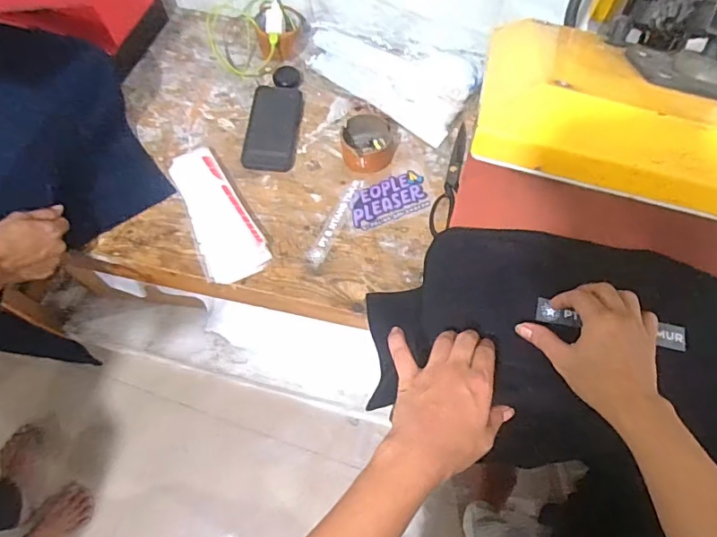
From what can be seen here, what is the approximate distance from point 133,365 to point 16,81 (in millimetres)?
878

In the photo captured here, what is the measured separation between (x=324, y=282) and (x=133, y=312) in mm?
890

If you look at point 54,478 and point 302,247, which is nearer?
point 302,247

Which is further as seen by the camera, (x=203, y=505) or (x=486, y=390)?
(x=203, y=505)

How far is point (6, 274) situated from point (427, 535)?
1036mm

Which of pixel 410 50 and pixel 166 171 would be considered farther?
pixel 410 50

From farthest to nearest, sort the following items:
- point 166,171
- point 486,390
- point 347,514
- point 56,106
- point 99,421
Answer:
point 99,421
point 166,171
point 56,106
point 486,390
point 347,514

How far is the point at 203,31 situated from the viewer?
3.214 ft

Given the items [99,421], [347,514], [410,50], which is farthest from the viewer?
[99,421]

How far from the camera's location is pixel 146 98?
918mm

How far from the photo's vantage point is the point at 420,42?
923 millimetres

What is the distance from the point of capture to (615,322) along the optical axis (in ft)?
1.501

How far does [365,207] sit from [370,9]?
385mm

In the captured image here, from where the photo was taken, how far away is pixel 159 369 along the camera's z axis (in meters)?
1.449

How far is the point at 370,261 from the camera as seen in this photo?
75.3 cm

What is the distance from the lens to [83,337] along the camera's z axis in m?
1.445

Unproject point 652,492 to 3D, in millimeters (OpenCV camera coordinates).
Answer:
(251, 192, 405)

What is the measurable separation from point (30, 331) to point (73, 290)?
90.9cm

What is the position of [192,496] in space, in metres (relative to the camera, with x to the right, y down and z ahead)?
(-0.407, 0.570, 1.307)

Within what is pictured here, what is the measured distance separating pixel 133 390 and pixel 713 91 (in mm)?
1467

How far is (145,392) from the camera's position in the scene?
56.74 inches

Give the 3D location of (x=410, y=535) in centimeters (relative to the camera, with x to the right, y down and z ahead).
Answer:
(13.3, 66.6, 124.5)

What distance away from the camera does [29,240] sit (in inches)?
26.60
